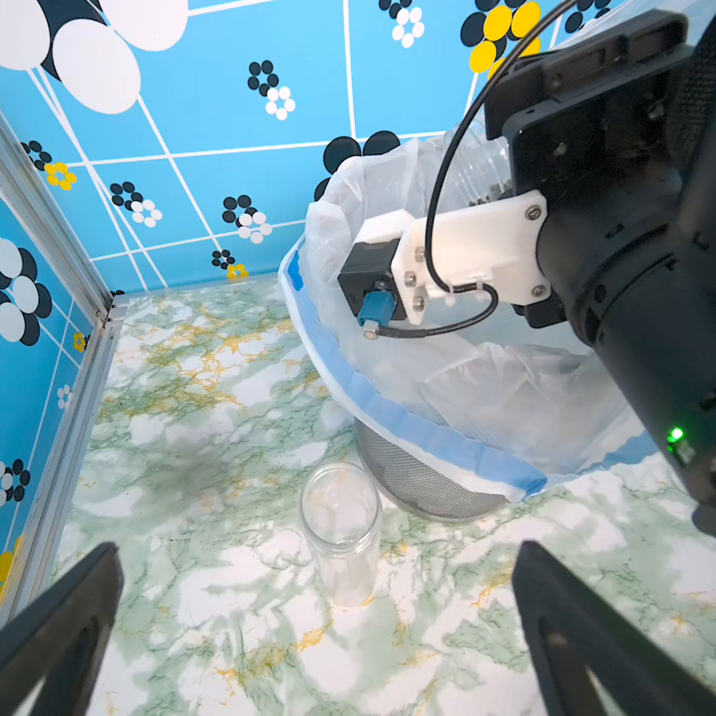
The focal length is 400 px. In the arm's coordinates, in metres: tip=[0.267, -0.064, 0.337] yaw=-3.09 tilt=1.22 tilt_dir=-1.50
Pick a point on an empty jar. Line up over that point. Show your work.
Empty jar: pixel (340, 532)
Spot straight below the gripper: (337, 685)
Gap right in the picture ~ 0.009 m
Gap up in the picture ~ 0.058 m
Picture right, in the arm's axes = (cos(yaw), sin(yaw)) = (cos(-3.09), sin(-3.09)) = (-0.999, -0.052)
Picture up, in the arm's axes = (-sin(yaw), cos(yaw)) = (0.052, -0.999)
Move = gap right * picture right + gap up * picture up = 0.009 * (-0.999, -0.052) + 0.058 * (0.052, -0.999) = (-0.006, -0.058) m
Target = tip + move = (0.267, -0.064) + (-0.006, -0.058) = (0.261, -0.122) m
Distance to move = sqrt((-0.006)**2 + (-0.058)**2) = 0.058 m
Lined up before moving (within 0.02 m)? 0.058 >= 0.02, so no
